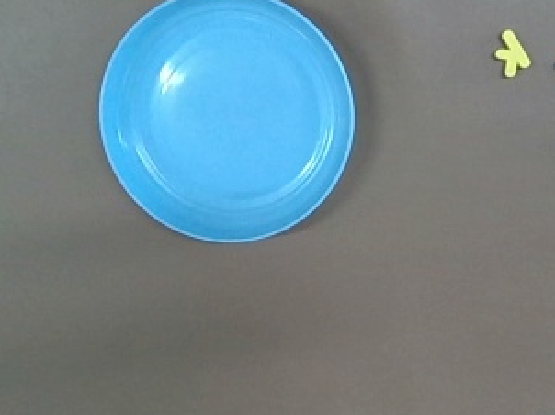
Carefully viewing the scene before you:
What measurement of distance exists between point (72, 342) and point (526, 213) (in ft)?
1.304

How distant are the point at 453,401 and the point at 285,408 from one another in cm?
14.3

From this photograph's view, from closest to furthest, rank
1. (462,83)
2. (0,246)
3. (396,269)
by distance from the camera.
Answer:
1. (462,83)
2. (396,269)
3. (0,246)

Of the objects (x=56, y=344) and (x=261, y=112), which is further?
(x=56, y=344)

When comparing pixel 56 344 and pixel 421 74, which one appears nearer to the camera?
pixel 421 74

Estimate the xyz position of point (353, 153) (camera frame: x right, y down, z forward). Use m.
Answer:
(0.063, -0.044, 0.574)

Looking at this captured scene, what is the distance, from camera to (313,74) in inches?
21.99

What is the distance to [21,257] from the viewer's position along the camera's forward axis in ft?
2.072

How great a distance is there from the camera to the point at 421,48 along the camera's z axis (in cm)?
55.0

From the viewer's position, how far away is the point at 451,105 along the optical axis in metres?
0.556

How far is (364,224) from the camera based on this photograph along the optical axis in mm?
585

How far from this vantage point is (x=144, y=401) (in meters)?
0.642

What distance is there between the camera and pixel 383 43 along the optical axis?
55.4 cm

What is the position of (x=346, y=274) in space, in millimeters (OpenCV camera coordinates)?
(59, 55, 595)

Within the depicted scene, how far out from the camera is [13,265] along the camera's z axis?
0.633 metres

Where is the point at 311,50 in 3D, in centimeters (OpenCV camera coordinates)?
(2.7, -12.3, 55.1)

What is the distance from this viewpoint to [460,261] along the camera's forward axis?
580 millimetres

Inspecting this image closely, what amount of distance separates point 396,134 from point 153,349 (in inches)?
10.83

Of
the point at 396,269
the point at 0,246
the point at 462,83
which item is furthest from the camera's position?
the point at 0,246

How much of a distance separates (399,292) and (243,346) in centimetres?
14.0

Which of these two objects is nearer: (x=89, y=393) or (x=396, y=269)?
(x=396, y=269)

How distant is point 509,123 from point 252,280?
0.813 feet

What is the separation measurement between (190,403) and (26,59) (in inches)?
12.46
